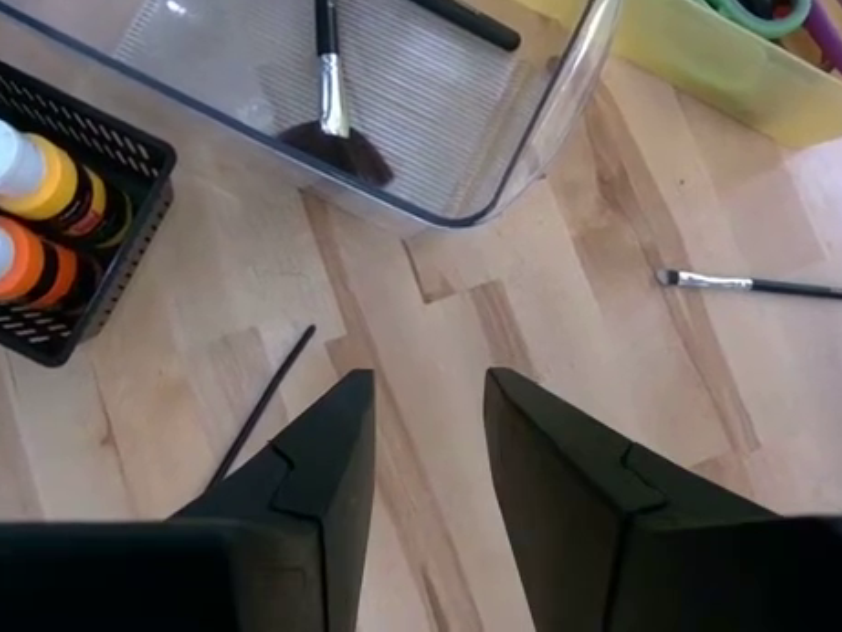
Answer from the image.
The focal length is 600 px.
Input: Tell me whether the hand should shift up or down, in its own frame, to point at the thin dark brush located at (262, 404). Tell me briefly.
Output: You'd move down.
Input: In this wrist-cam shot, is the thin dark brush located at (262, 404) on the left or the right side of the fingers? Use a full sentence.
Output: Relative to the gripper, the thin dark brush located at (262, 404) is on the left.
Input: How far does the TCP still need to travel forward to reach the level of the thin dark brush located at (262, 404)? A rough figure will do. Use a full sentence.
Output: Moving straight along its axis, the tool tip reaches the level of the thin dark brush located at (262, 404) after 18 cm.
